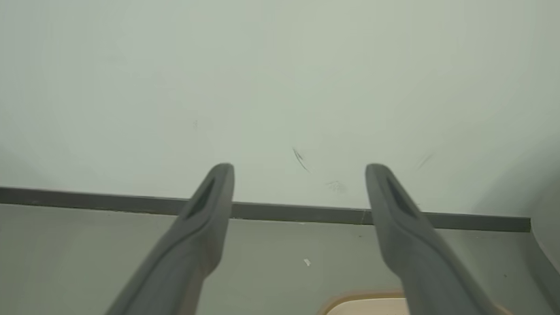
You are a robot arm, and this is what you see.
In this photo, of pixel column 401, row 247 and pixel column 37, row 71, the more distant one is pixel column 37, row 71.
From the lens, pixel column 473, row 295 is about 6.1 cm away.
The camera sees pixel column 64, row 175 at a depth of 71.5 cm.
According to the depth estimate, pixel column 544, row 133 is 58.5 cm from the camera.
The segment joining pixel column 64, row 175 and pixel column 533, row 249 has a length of 94.1 cm.
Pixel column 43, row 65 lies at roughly 57.0 cm from the camera.
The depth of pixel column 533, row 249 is 60.0 cm.
